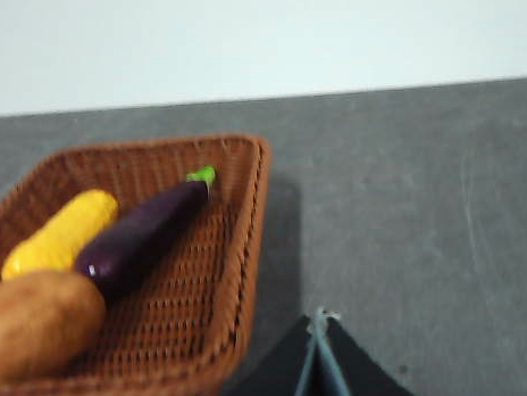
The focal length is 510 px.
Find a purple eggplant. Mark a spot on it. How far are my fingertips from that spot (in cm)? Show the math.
Where the fingertips would meet: at (322, 326), depth ≈ 13.4 cm
Purple eggplant: at (127, 248), depth ≈ 33.6 cm
Forward = object depth - fingertip depth = 33.6 - 13.4 = 20.2 cm
Right of the fingertips ≈ -12.7 cm
Down from the fingertips ≈ -1.2 cm
Total distance = sqrt(forward^2 + right^2 + down^2) = sqrt(20.2^2 + (-12.7)^2 + (-1.2)^2) = 23.9 cm
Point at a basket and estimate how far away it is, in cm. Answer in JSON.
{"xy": [173, 339], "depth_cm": 31.6}
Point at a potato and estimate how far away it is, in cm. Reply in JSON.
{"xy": [16, 331], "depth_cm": 25.8}
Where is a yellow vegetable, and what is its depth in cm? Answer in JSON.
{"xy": [90, 212], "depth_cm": 38.2}
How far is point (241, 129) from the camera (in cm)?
63.6
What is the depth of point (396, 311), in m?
0.344
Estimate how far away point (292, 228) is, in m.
0.439
